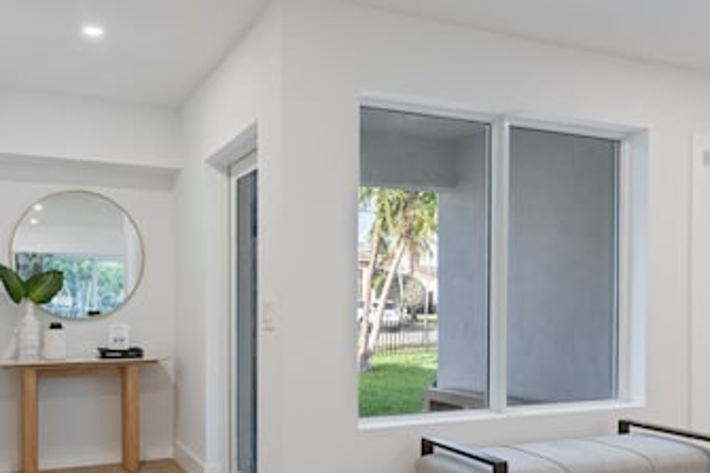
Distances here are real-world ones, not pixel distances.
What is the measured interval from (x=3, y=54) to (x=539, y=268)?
3.31 meters

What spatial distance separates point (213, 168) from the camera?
4151mm

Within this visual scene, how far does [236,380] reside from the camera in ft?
13.2

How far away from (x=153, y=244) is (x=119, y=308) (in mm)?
547

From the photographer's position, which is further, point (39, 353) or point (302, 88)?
point (39, 353)

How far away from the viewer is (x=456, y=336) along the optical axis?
12.0ft

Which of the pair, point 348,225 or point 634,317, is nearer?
point 348,225

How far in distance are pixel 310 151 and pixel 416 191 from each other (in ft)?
2.61

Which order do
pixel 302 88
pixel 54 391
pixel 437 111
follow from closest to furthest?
pixel 302 88 → pixel 437 111 → pixel 54 391

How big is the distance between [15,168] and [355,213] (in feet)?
8.81

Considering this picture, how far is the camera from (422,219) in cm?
363

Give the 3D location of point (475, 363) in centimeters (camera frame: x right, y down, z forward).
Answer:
(65, 71, 363)

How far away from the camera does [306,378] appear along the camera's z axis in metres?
2.93

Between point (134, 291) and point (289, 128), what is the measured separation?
230 centimetres

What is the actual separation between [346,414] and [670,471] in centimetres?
155

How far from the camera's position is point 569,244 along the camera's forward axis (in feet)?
13.3

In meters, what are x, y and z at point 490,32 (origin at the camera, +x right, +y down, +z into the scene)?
(0.67, -1.03, 3.63)

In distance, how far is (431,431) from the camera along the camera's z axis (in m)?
3.23

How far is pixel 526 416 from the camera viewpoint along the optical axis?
3511mm

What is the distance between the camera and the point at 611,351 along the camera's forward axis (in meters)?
4.09

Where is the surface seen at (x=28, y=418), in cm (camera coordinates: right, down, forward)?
(-214, 119, 390)

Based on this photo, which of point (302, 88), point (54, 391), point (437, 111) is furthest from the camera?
point (54, 391)

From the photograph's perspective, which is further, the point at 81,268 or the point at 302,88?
the point at 81,268
